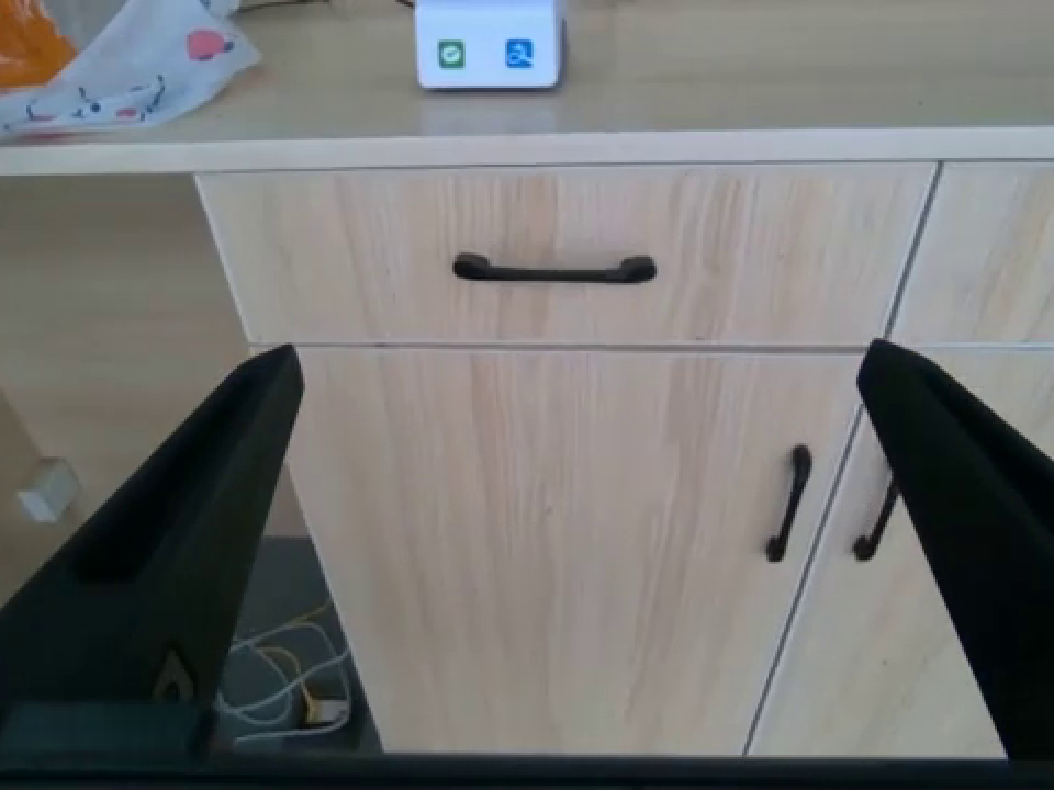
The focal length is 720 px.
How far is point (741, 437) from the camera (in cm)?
57.4
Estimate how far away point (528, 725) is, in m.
0.903
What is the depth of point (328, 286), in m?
0.492
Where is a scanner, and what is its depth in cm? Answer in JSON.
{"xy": [484, 44], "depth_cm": 46.5}
